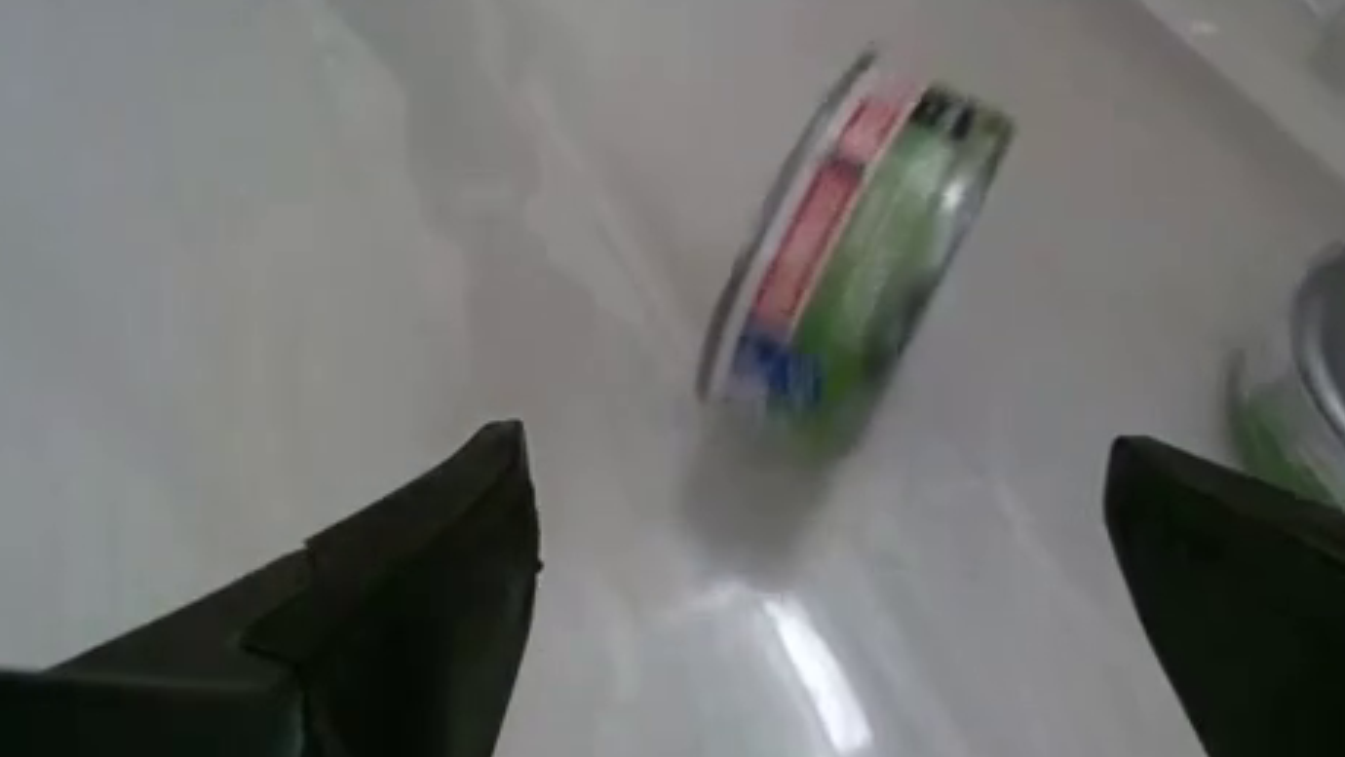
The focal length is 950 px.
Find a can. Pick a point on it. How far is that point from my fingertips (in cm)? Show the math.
Where the fingertips would meet: at (837, 467), depth ≈ 10.9 cm
Can: at (887, 173), depth ≈ 15.4 cm
Forward = object depth − fingertip depth = 15.4 − 10.9 = 4.5 cm
Right of the fingertips ≈ 1.2 cm
Down from the fingertips ≈ -4.0 cm
Straight-line distance = √(forward² + right² + down²) = √(4.5² + 1.2² + (-4.0)²) = 6.1 cm
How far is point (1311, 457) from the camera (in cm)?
21.9
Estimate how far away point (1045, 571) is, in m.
0.220
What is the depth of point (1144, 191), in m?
0.299
